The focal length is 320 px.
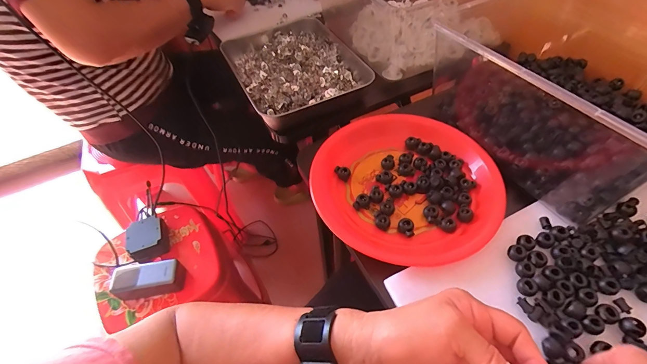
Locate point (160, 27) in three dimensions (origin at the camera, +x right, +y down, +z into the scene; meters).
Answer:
(-0.286, -0.270, 0.555)

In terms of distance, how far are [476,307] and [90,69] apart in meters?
0.73

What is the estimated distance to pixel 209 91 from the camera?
937mm

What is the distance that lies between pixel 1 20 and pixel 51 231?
1.27m

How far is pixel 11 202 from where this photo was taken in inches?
53.42

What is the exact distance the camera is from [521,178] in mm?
390

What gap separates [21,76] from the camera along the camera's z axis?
1.969 ft

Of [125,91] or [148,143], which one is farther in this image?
[148,143]

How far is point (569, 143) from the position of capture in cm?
38.9

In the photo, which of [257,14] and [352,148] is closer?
[352,148]

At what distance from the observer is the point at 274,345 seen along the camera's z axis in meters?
0.28

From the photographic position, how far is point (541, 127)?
1.343ft

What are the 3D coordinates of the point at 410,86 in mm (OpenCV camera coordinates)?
(144, -159, 527)

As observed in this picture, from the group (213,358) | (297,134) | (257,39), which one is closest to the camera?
(213,358)

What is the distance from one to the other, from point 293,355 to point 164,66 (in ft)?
2.37

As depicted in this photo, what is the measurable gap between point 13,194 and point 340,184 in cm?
164.0

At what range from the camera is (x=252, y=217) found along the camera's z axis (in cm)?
122.6

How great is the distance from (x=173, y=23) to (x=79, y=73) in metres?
0.21

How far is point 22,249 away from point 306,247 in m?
1.30

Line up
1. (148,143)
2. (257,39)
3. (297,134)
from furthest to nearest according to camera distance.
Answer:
(148,143), (257,39), (297,134)

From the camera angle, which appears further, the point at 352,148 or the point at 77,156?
the point at 77,156

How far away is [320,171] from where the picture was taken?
0.42 meters

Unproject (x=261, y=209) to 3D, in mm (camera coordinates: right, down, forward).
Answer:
(-245, 111, 1257)
